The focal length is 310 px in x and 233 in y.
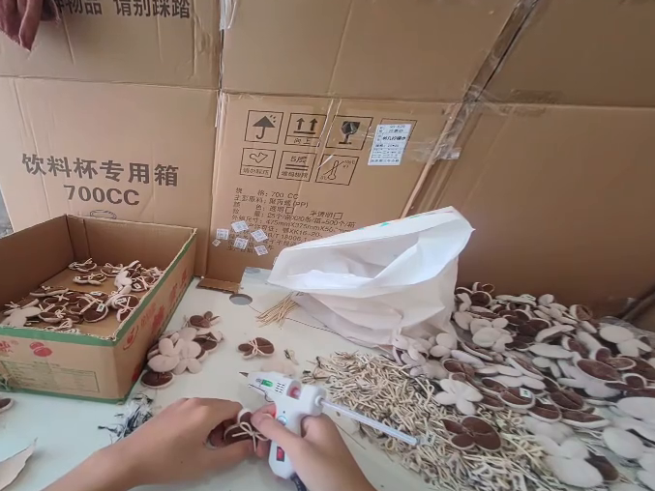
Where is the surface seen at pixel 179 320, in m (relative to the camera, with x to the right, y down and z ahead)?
(-0.267, 0.185, 0.511)

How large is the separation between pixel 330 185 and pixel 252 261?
0.873 ft

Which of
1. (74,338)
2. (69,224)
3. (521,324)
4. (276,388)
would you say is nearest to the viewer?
(74,338)

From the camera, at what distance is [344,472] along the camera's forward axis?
0.30 metres

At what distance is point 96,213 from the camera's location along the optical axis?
1.843 ft

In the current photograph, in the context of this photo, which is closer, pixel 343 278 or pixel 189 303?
pixel 343 278

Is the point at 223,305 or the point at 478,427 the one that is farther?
the point at 223,305

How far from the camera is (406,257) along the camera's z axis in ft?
1.52

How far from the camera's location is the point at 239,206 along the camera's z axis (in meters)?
0.62

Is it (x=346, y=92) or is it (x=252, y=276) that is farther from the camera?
(x=252, y=276)

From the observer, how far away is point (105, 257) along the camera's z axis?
604 mm

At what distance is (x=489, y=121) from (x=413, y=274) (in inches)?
14.16

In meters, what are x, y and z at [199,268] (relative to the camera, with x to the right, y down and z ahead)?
(-0.297, 0.073, 0.682)

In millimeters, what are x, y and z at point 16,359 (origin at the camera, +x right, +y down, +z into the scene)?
(-340, 171, 249)

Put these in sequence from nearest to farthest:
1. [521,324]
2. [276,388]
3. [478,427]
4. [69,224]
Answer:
1. [276,388]
2. [478,427]
3. [69,224]
4. [521,324]

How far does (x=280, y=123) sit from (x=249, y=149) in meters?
0.08

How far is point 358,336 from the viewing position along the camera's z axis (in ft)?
1.96

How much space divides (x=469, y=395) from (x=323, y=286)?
27.8 cm

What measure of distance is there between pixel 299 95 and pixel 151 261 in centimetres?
52.2

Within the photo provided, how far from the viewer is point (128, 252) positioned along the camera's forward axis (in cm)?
61.4

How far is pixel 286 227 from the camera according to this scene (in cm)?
64.8

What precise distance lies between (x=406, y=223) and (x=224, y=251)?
0.38m

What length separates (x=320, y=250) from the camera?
0.64 metres
